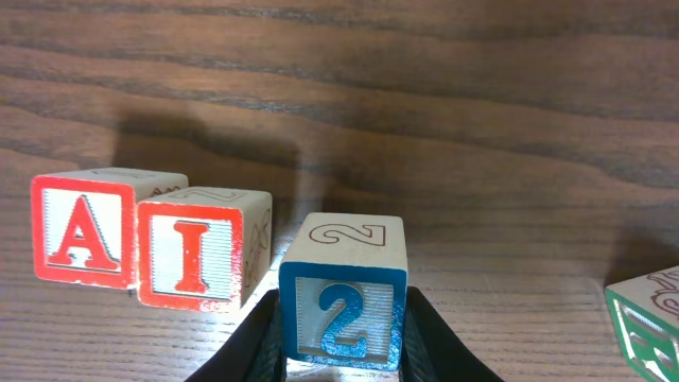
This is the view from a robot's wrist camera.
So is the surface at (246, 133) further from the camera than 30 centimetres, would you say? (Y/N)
N.

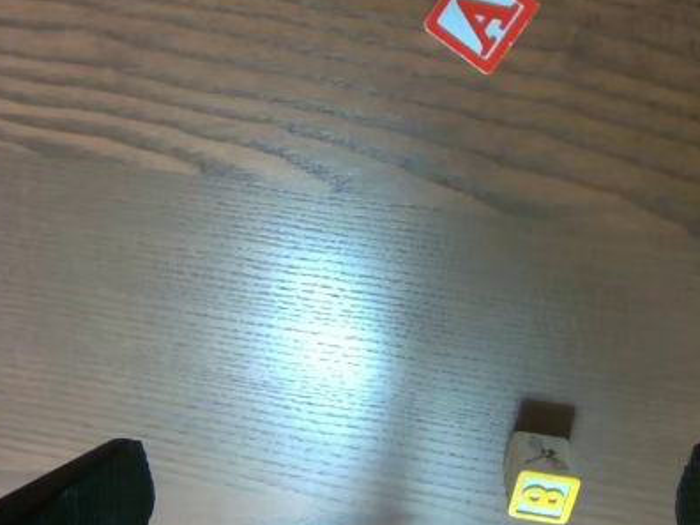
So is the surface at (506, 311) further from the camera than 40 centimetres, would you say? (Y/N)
N.

